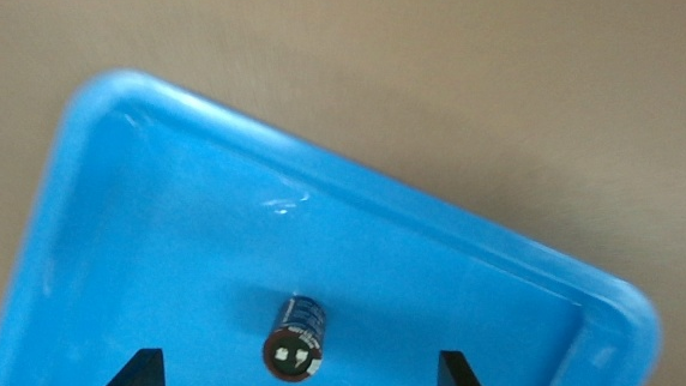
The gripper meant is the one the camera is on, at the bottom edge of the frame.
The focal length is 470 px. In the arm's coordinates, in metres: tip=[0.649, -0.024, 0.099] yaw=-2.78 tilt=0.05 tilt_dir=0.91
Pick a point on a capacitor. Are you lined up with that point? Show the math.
Capacitor: pixel (293, 350)
Where the gripper would land: (320, 285)
Offset right in the picture ~ -0.011 m
Offset up in the picture ~ -0.018 m
Picture right, in the arm's axes = (cos(yaw), sin(yaw)) = (cos(-2.78), sin(-2.78)) = (-0.935, -0.354)
Picture up, in the arm's axes = (-sin(yaw), cos(yaw)) = (0.354, -0.935)
Move = offset right * picture right + offset up * picture up = -0.011 * (-0.935, -0.354) + (-0.018) * (0.354, -0.935) = (0.004, 0.021) m
Goal = tip + move = (0.649, -0.024) + (0.004, 0.021) = (0.653, -0.003) m
Distance to move = sqrt(0.004**2 + 0.021**2) = 0.021 m
Lined up (within 0.02 m)? 0.021 >= 0.02, so no
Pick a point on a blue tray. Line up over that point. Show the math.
Blue tray: pixel (184, 216)
Where the gripper would land: (320, 285)
Offset right in the picture ~ -0.079 m
Offset up in the picture ~ 0.043 m
Picture right, in the arm's axes = (cos(yaw), sin(yaw)) = (cos(-2.78), sin(-2.78)) = (-0.935, -0.354)
Picture up, in the arm's axes = (-sin(yaw), cos(yaw)) = (0.354, -0.935)
Move = offset right * picture right + offset up * picture up = -0.079 * (-0.935, -0.354) + 0.043 * (0.354, -0.935) = (0.089, -0.012) m
Goal = tip + move = (0.649, -0.024) + (0.089, -0.012) = (0.738, -0.036) m
Distance to move = sqrt(0.089**2 + (-0.012)**2) = 0.090 m
Lined up before moving (within 0.02 m)? 0.090 >= 0.02, so no
